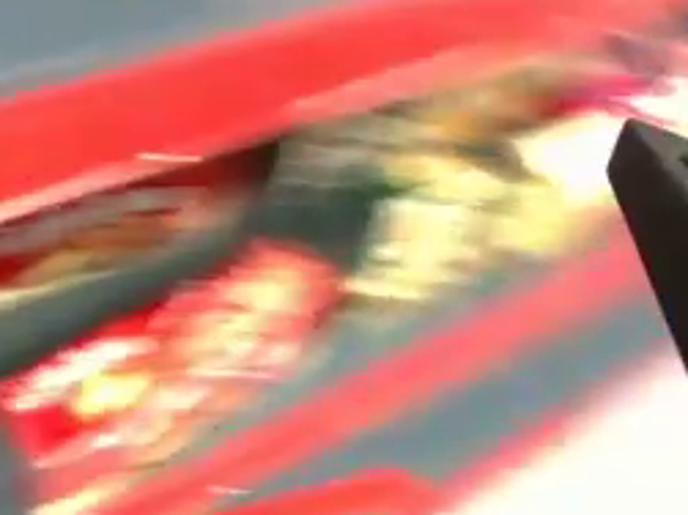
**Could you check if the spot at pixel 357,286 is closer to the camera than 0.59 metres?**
No

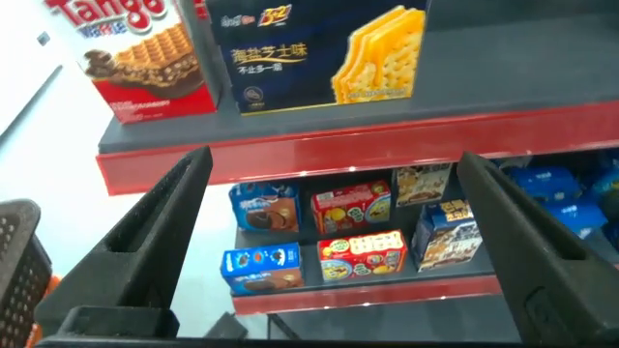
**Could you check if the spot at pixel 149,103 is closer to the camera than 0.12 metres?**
No

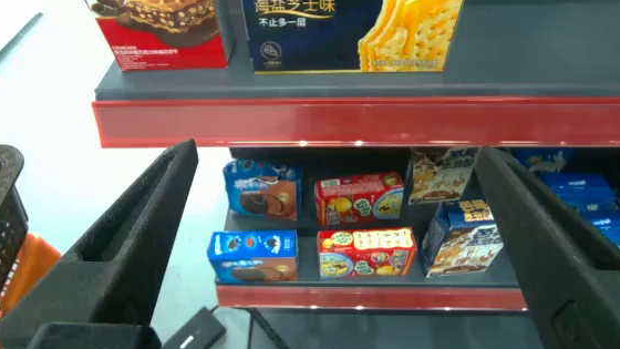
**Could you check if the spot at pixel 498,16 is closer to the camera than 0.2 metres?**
No

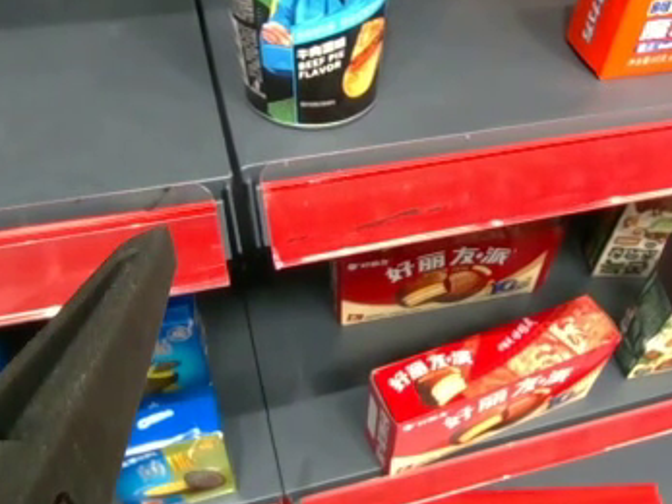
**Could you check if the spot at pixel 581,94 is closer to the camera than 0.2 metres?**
No

